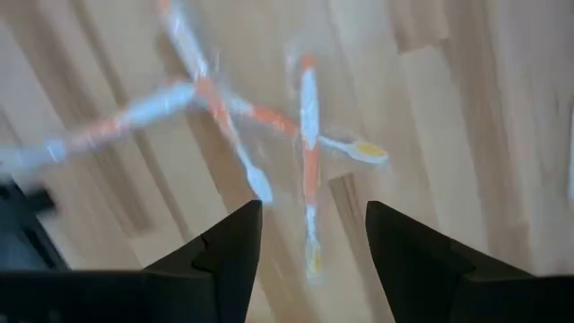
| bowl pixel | Bowl not found. |
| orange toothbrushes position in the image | column 307, row 166 |
